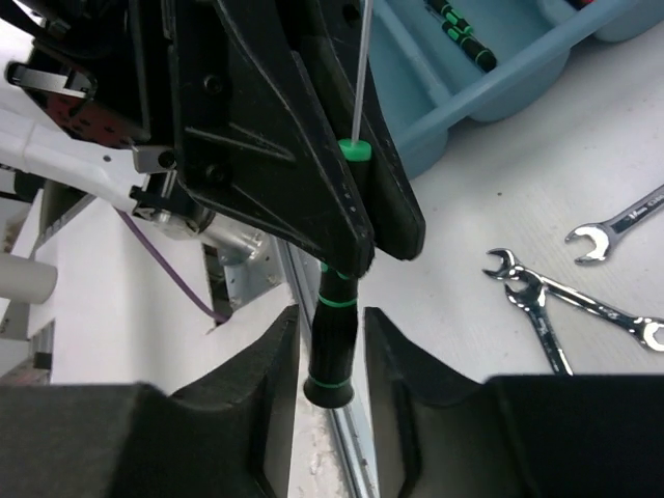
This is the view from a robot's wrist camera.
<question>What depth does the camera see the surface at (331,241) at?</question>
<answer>Maybe 11.2 centimeters.</answer>
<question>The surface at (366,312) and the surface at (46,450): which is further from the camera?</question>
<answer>the surface at (366,312)</answer>
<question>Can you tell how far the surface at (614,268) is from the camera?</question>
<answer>Depth: 31.7 centimeters.</answer>
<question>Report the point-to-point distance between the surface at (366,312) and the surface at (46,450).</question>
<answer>Roughly 10.6 centimeters.</answer>
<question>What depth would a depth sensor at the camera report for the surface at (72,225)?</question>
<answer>The depth is 82.9 centimeters.</answer>
